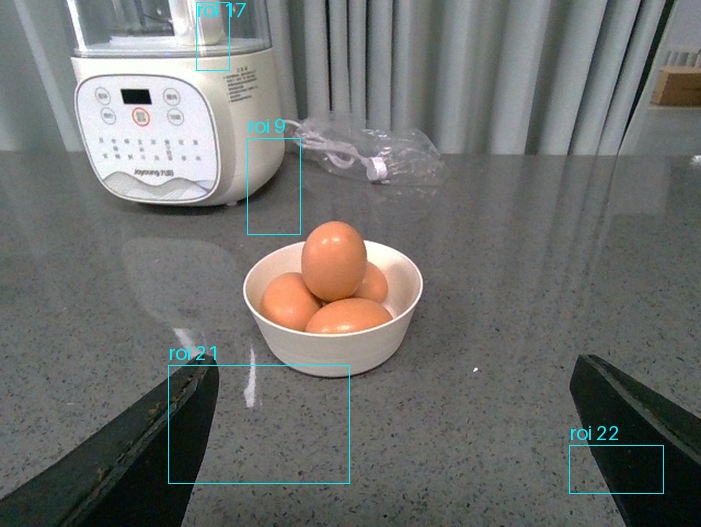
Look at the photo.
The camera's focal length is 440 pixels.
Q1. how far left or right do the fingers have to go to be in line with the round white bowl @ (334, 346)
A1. left: 1.8 centimeters

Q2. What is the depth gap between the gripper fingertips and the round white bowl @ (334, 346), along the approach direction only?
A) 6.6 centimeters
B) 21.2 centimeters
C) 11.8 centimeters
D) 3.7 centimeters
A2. C

